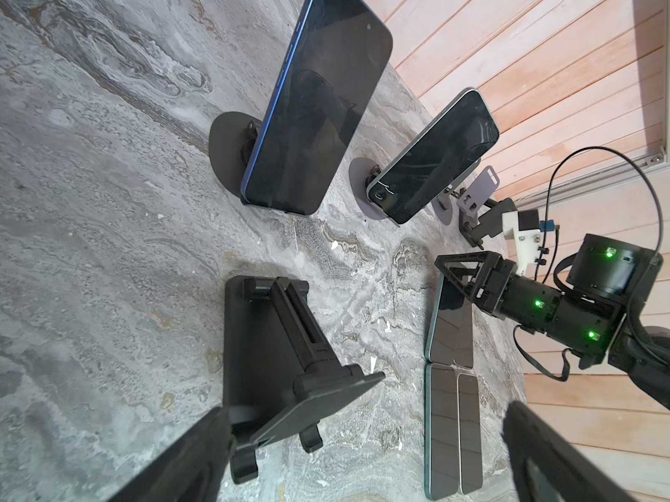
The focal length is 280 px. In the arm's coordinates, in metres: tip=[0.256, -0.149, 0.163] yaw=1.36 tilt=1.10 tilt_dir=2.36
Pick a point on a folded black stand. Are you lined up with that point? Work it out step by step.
Folded black stand: pixel (268, 339)
Going straight down, the gripper lands at: (207, 397)
Gap right in the image: about 0.035 m
Gap up in the image: about 0.038 m
Image right, in the arm's axes = (cos(yaw), sin(yaw)) = (cos(1.36), sin(1.36)) = (0.209, 0.978)
Image up, in the arm's axes = (-sin(yaw), cos(yaw)) = (-0.978, 0.209)
Move = gap right * image right + gap up * image up = 0.035 * (0.209, 0.978) + 0.038 * (-0.978, 0.209) = (-0.030, 0.042) m
Goal = tip + move = (0.256, -0.149) + (-0.030, 0.042) = (0.226, -0.107) m
Distance to move = sqrt((-0.030)^2 + 0.042^2) = 0.052 m
Lined up (within 0.02 m)? 0.052 >= 0.02, so no
